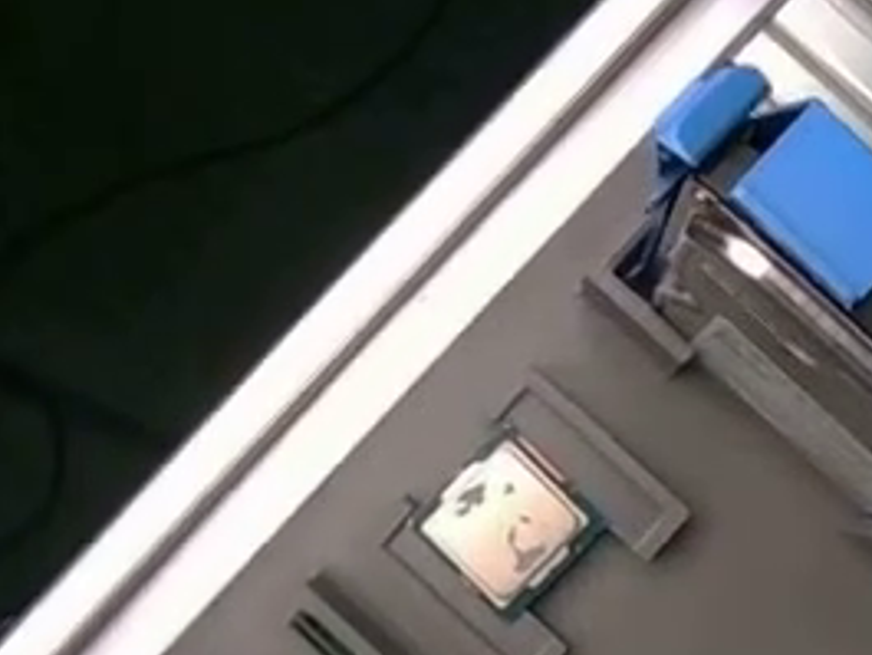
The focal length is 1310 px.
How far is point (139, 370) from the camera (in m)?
1.134
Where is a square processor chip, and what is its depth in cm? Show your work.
Pixel: (505, 524)
Edges: (460, 475), (555, 576)
Size in pixels = sqrt((555 - 460)**2 + (576 - 475)**2) = 139 px
Real size ~ 3.5 cm
Depth = focal length * real size / size in pixels = 1310 * 3.5 / 139 = 33.0 cm
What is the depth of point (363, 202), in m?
1.140
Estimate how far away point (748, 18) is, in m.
0.356
